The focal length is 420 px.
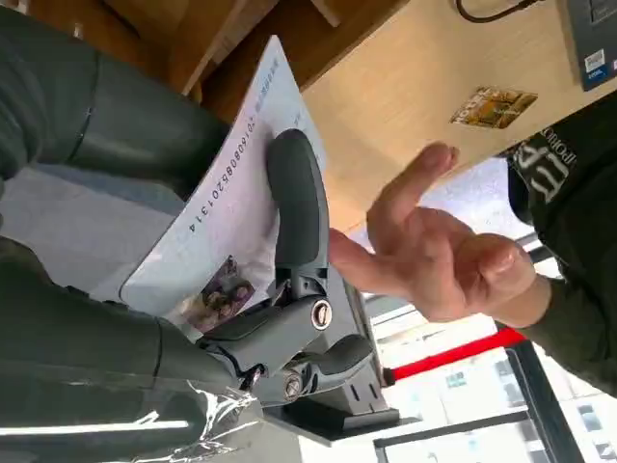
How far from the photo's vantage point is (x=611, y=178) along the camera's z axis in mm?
609

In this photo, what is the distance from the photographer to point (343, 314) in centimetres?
142.5

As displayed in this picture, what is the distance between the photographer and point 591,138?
0.649 metres

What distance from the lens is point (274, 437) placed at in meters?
2.986

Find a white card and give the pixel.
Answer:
(230,232)

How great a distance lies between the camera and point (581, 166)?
65.8cm

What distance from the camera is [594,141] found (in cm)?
64.4

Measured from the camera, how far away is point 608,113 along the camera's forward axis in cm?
63.4
